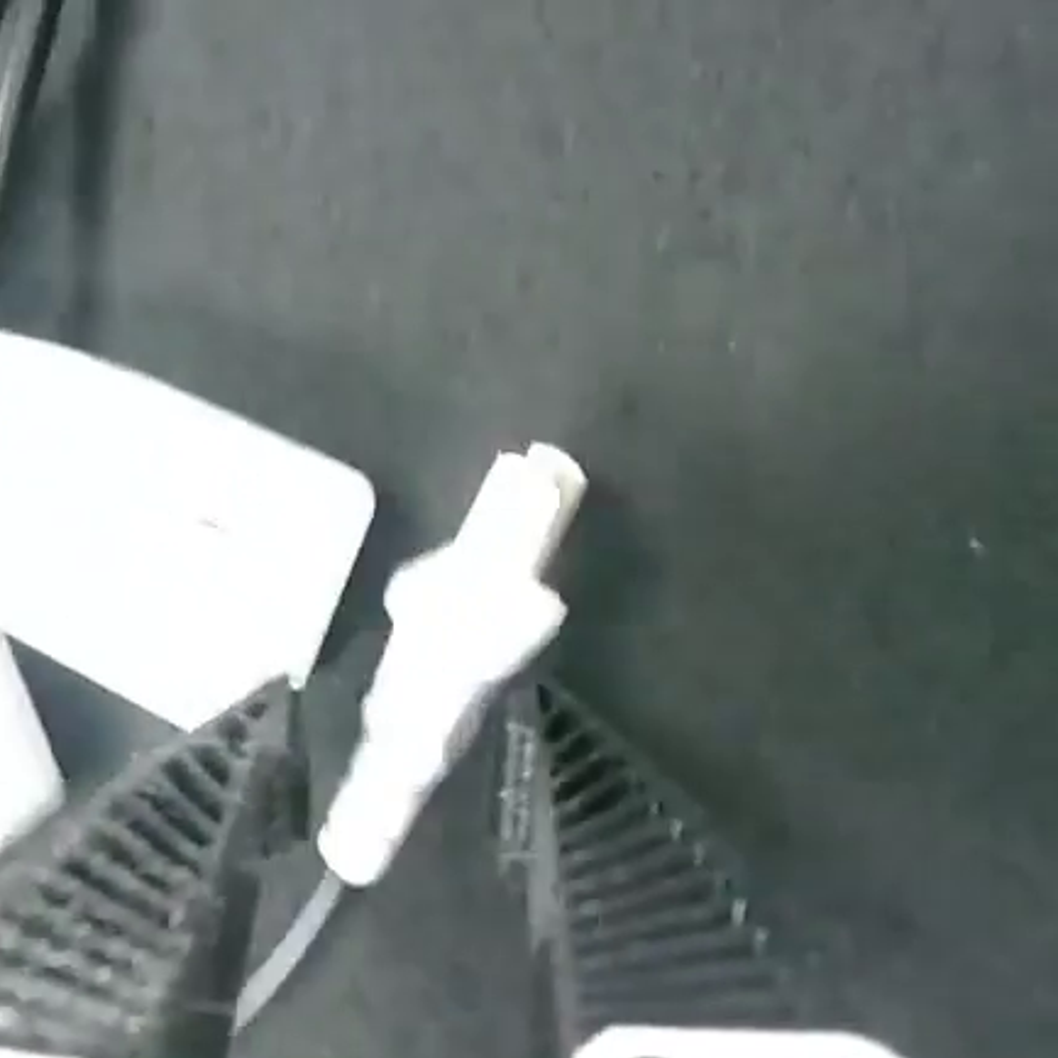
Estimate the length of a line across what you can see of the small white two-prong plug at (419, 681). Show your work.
Physical size ≈ 5.1 cm
Endpoints: (328, 809), (576, 464)
Size in the image = √((576 - 328)² + (809 - 464)²) = 425 px
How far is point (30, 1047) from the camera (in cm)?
8.1
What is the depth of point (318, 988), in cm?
14.3
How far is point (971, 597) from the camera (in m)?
0.122
